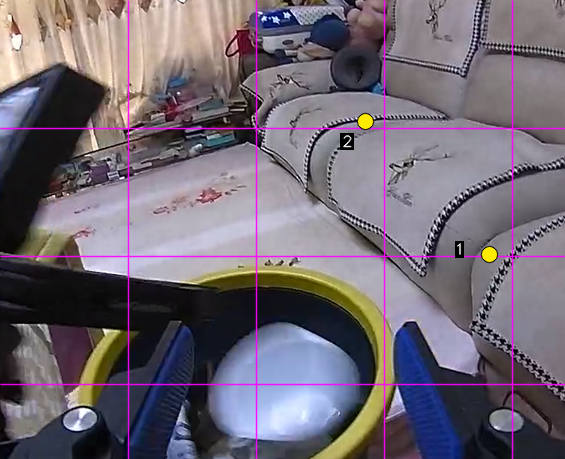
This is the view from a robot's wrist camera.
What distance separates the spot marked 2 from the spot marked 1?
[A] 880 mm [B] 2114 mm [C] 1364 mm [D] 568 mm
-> [A] 880 mm
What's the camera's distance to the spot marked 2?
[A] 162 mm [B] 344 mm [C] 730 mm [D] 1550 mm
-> [D] 1550 mm
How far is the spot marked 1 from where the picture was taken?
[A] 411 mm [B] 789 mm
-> [B] 789 mm
